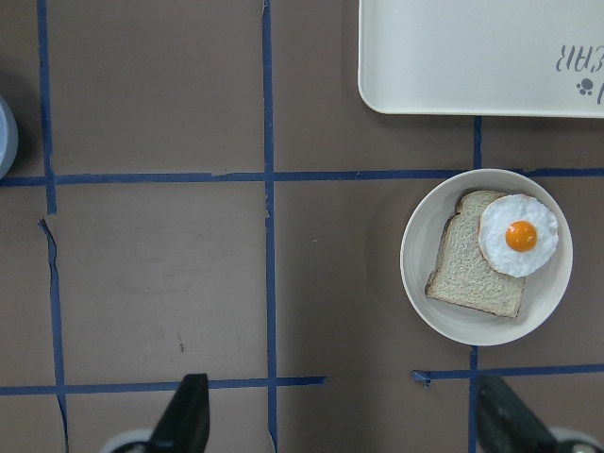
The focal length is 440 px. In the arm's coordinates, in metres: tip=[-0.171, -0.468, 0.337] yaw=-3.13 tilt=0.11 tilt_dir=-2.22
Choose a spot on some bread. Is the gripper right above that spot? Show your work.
Bread: pixel (462, 278)
Where the gripper would land: (298, 271)
Gap right in the picture ≈ 0.183 m
Gap up in the picture ≈ -0.010 m
Picture right, in the arm's axes = (cos(yaw), sin(yaw)) = (cos(-3.13), sin(-3.13)) = (-1.000, -0.012)
Picture up, in the arm's axes = (-sin(yaw), cos(yaw)) = (0.012, -1.000)
Move = gap right × picture right + gap up × picture up = 0.183 × (-1.000, -0.012) + (-0.010) × (0.012, -1.000) = (-0.183, 0.008) m
New position = tip + move = (-0.171, -0.468) + (-0.183, 0.008) = (-0.354, -0.460) m
Distance to move = √((-0.183)² + 0.008²) = 0.183 m
Lined up (within 0.02 m)? 0.183 ≥ 0.02, so no
